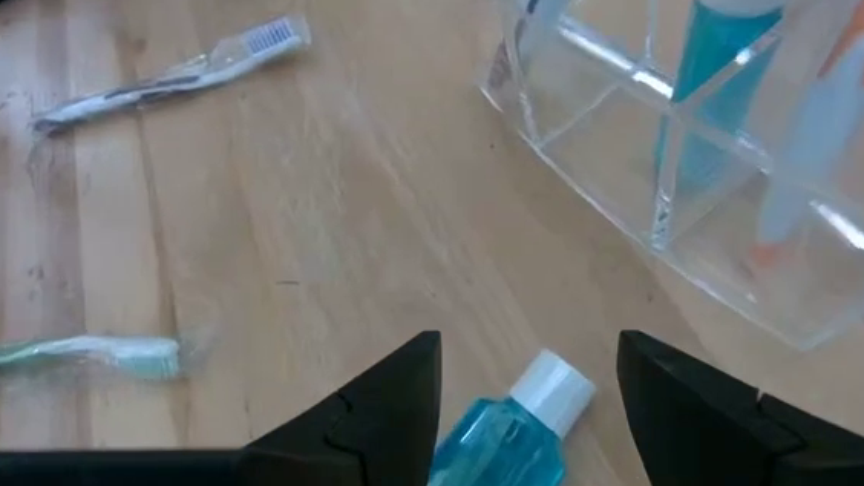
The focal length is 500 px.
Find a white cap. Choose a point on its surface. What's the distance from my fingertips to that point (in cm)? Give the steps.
Where the fingertips would meet: at (529, 348), depth ≈ 10.9 cm
White cap: at (552, 391), depth ≈ 15.4 cm
Forward = object depth - fingertip depth = 15.4 - 10.9 = 4.5 cm
Right of the fingertips ≈ 1.1 cm
Down from the fingertips ≈ 2.1 cm
Straight-line distance = √(forward² + right² + down²) = √(4.5² + 1.1² + 2.1²) = 5.1 cm
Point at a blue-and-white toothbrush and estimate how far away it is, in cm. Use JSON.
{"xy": [276, 39], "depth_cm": 27.2}
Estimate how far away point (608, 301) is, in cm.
18.0
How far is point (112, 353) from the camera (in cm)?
21.3
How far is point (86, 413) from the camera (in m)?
0.215
